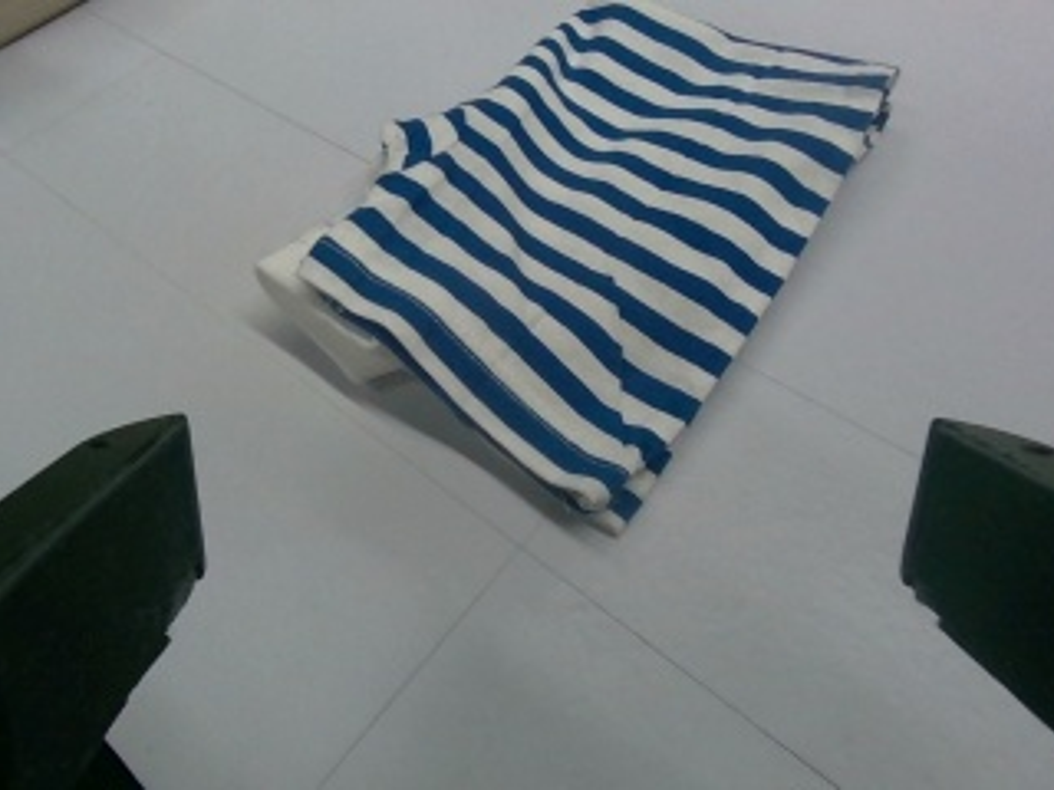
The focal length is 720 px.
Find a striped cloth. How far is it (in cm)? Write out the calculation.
Location: (558, 255)
Edges: (451, 108), (764, 309)
Span in pixels = sqrt((764 - 451)^2 + (309 - 108)^2) = 372 px
Real span ≈ 13.5 cm
Depth = focal length * real span / span in pixels = 720 * 13.5 / 372 = 26.1 cm
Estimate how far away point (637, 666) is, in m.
0.184
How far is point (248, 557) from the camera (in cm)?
21.0
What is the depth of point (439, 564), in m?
0.203
